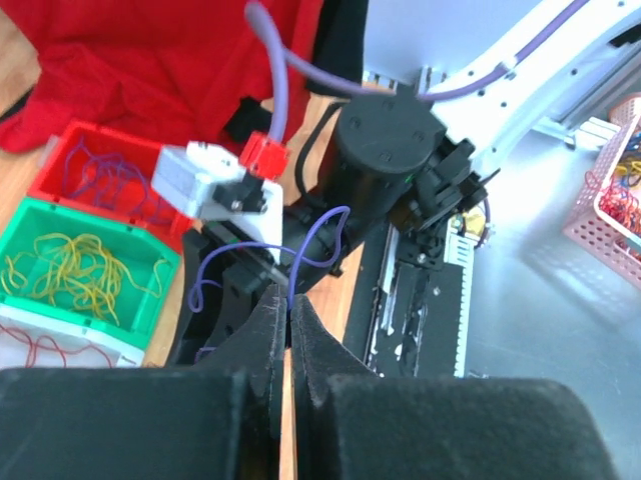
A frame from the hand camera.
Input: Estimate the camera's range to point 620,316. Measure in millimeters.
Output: That's 689 millimeters.
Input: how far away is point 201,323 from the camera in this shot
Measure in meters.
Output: 0.283 meters from the camera.
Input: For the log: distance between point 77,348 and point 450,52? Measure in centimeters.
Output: The distance is about 76.5 centimeters.
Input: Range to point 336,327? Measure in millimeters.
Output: 570 millimeters, roughly.
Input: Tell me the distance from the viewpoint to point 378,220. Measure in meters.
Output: Close to 0.296 meters.
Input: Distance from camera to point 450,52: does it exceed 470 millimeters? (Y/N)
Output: Y.
